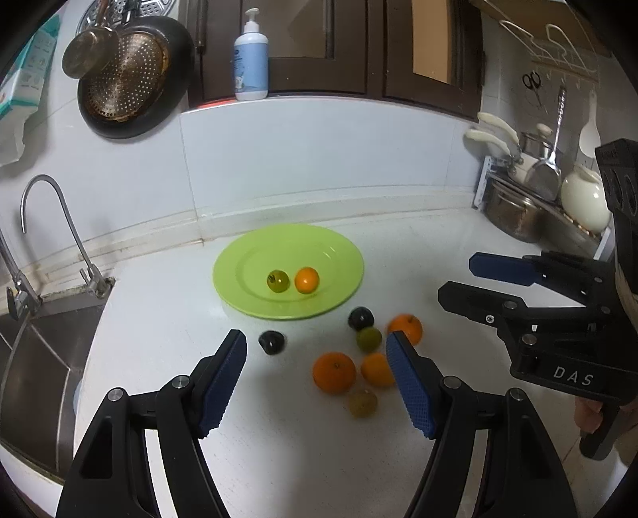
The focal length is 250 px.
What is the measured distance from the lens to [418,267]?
365 mm

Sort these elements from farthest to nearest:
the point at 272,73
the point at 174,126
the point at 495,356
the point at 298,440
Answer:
the point at 272,73, the point at 174,126, the point at 495,356, the point at 298,440

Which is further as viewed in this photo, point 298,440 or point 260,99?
point 260,99

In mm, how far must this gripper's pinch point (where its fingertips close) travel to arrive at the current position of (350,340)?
142

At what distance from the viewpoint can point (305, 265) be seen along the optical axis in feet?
1.183

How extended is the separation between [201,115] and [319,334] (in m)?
0.372

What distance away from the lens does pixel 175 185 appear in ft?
1.178

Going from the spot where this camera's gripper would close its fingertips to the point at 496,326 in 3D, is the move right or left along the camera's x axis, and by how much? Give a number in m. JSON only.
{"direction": "right", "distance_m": 0.084}

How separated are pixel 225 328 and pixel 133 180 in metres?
0.316

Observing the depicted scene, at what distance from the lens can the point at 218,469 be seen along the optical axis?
5.67 inches

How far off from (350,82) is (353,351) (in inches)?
19.22

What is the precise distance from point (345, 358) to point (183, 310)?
0.219 metres

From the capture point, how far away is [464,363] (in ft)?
0.745

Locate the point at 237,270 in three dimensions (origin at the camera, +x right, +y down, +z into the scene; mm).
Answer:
(-113, 0, 340)

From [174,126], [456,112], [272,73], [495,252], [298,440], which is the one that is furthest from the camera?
[456,112]

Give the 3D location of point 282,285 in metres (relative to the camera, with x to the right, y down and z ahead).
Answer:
(-0.042, 0.019, 0.304)

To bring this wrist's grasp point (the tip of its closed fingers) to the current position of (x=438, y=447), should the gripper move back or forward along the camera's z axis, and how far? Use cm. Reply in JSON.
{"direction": "back", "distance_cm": 8.4}

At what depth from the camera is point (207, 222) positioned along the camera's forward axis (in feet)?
1.340

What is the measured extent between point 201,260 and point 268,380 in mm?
247

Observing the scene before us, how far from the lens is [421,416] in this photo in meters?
0.065

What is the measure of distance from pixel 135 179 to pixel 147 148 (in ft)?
0.196

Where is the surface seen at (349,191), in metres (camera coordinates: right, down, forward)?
(0.067, -0.159, 0.473)

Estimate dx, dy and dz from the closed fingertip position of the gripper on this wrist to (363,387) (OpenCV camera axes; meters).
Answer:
(0.046, 0.079, 0.085)

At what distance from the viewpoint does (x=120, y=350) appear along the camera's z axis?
0.746 feet

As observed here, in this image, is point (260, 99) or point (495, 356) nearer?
point (495, 356)

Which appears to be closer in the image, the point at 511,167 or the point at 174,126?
the point at 174,126

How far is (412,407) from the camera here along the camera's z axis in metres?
0.074
